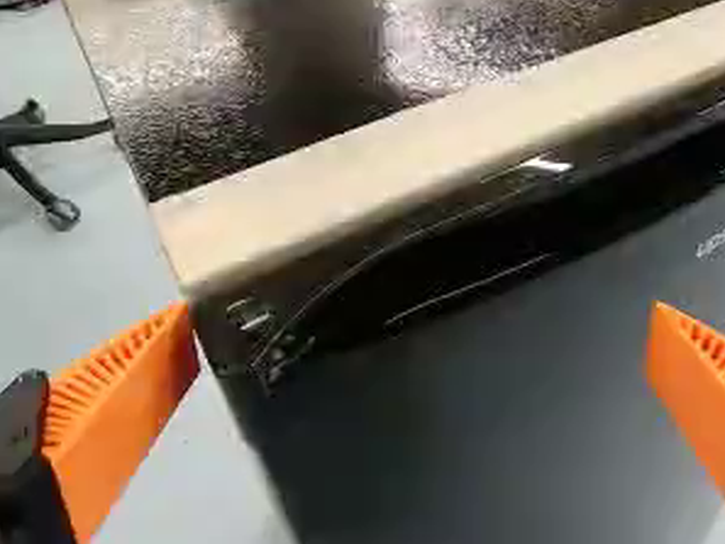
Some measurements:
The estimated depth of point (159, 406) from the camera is 7in.
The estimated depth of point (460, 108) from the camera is 9in.
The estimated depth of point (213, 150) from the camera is 9in.
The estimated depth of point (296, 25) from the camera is 13in.
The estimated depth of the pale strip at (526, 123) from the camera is 9in.
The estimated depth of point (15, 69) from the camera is 91in.
